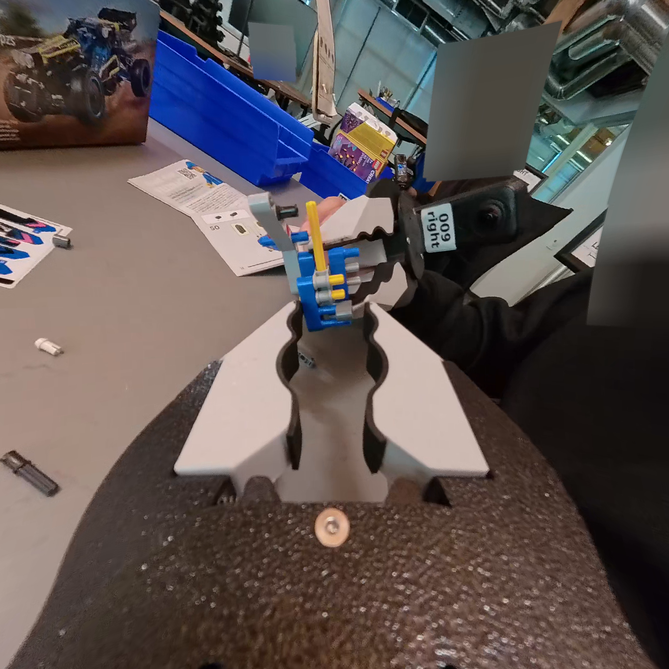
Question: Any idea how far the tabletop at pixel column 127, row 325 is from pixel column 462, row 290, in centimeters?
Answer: 36.1 cm

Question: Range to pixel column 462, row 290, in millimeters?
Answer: 370 mm

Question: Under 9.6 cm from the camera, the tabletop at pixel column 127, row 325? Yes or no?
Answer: No

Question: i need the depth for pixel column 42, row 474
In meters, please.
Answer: 0.115 m

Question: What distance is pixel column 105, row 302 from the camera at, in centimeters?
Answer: 18.8 cm

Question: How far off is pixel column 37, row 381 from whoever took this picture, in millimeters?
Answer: 140 mm

